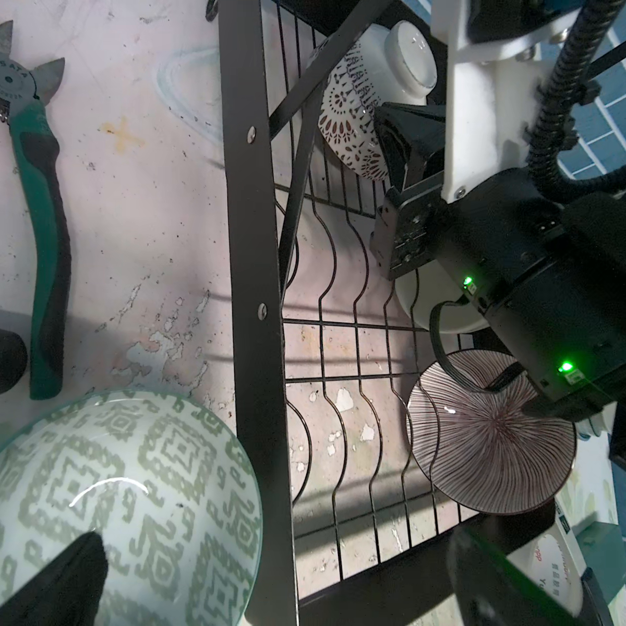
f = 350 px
If this photo were flipped left-to-right, on which side would the green-patterned bowl at (132, 466) appear, left or right? -> Right
Want the green-patterned bowl at (132, 466) farther from the image centre? Push it from which side, left or right? -> Right
